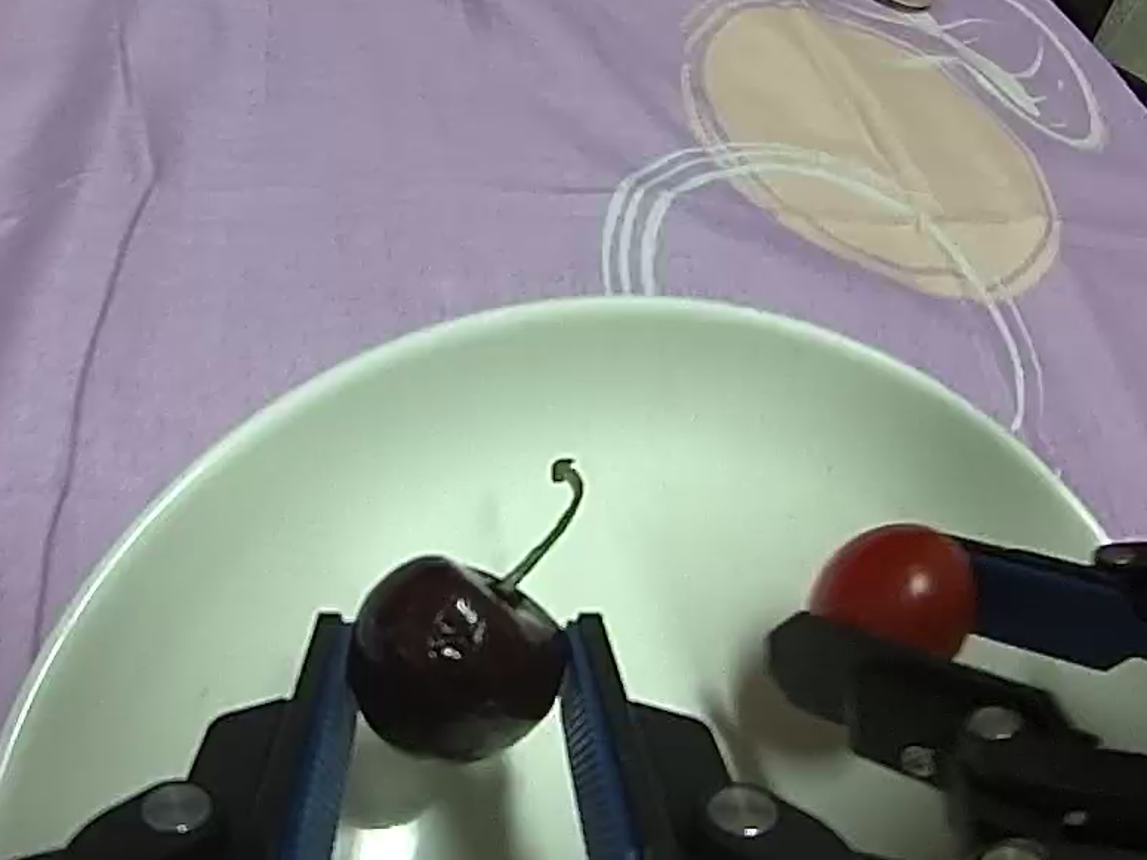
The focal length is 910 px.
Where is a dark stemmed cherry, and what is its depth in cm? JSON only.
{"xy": [458, 659], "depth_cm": 10.7}
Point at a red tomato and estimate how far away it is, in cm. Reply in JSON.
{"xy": [902, 579], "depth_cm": 14.7}
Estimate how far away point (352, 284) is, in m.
0.218
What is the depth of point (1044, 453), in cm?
23.3
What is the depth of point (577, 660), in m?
0.109
